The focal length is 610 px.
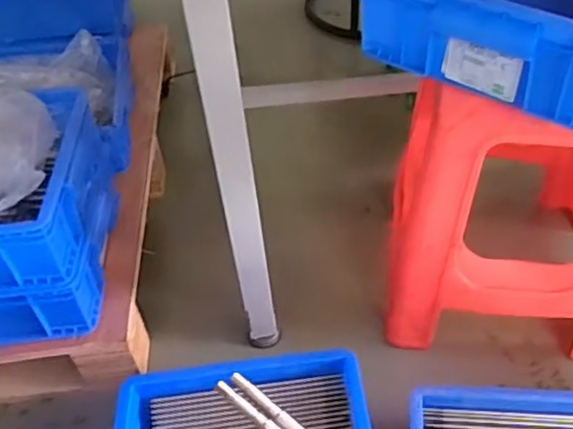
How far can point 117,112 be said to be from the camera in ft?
3.448

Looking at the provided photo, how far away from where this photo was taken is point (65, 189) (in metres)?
0.785

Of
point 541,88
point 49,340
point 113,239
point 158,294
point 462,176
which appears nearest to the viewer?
point 541,88

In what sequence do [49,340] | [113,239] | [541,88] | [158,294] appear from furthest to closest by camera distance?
[158,294], [113,239], [49,340], [541,88]

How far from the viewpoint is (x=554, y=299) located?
0.807 m

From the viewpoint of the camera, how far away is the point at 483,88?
605 mm

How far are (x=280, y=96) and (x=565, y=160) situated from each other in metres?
0.597

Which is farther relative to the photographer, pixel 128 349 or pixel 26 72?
pixel 26 72

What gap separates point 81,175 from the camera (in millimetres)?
842

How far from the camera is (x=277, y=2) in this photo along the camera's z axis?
165.0 cm

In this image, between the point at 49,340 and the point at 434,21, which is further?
the point at 49,340

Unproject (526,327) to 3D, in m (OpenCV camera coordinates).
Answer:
(0.349, 0.165, 0.842)

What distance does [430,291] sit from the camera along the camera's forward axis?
829 millimetres

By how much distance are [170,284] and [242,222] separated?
1.323 ft

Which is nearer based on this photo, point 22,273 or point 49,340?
point 22,273

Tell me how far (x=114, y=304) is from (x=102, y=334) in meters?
0.048

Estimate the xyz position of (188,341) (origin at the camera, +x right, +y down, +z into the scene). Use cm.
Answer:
(-17.1, 22.8, 110.8)

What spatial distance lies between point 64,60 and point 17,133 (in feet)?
1.142

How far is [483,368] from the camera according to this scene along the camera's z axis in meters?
0.869

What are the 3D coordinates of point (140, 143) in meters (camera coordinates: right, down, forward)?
(-0.259, -0.128, 1.139)

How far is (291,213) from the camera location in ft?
3.828

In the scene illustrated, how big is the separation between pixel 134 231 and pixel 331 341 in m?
0.358

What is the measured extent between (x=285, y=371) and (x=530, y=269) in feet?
1.180
